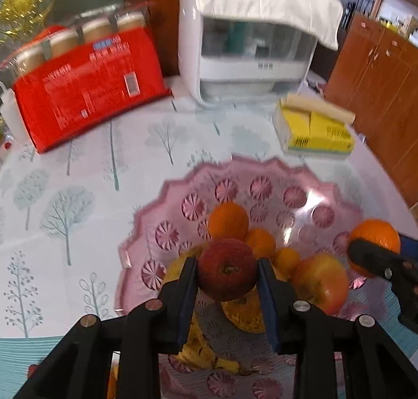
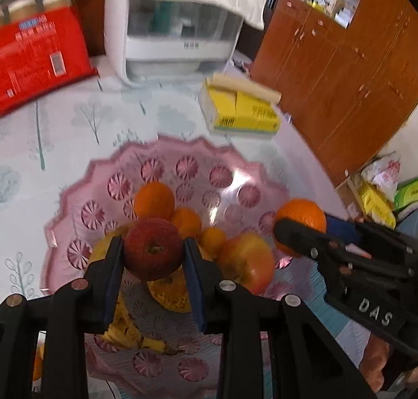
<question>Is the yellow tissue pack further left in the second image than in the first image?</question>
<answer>yes</answer>
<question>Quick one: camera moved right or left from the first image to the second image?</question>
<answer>right</answer>
